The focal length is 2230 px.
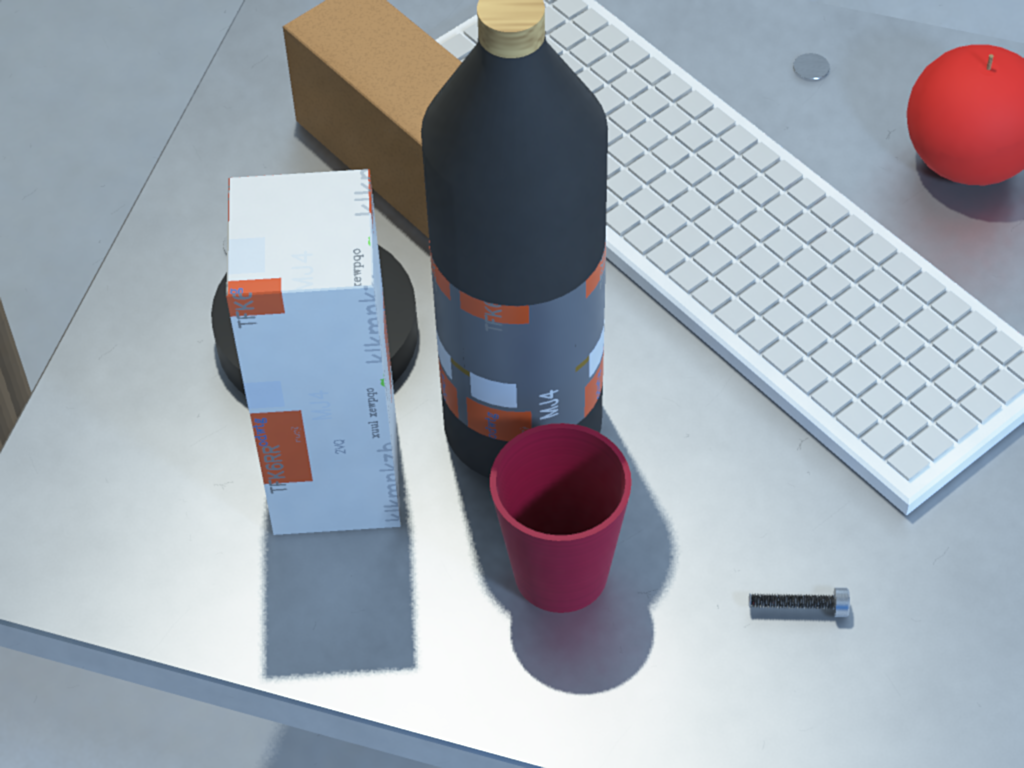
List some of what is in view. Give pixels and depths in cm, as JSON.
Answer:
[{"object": "box", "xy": [314, 348], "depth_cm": 106.1}, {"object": "keyboard", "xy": [787, 271], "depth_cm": 126.8}]

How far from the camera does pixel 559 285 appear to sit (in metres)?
1.077

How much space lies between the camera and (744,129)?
1.334 meters

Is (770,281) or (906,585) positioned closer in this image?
(906,585)

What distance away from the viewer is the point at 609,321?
1.271 meters

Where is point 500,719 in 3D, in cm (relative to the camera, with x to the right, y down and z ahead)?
(-0.6, 16.9, 112.2)

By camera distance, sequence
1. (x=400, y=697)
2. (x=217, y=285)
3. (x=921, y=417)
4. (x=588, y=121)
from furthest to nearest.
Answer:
(x=217, y=285)
(x=921, y=417)
(x=400, y=697)
(x=588, y=121)

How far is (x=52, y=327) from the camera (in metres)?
2.261

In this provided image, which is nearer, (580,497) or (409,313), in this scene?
(580,497)

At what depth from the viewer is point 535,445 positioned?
112.7 centimetres

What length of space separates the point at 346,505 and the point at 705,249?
26.6 centimetres

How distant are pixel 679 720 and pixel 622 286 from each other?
28.1cm

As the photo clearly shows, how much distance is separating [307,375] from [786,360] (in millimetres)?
294

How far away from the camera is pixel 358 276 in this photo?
3.379 ft

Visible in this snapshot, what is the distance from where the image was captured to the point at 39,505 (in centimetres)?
120.4

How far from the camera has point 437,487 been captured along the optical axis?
120.6cm

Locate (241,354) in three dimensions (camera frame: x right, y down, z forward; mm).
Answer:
(-129, -14, 1061)

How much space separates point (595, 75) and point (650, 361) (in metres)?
0.212
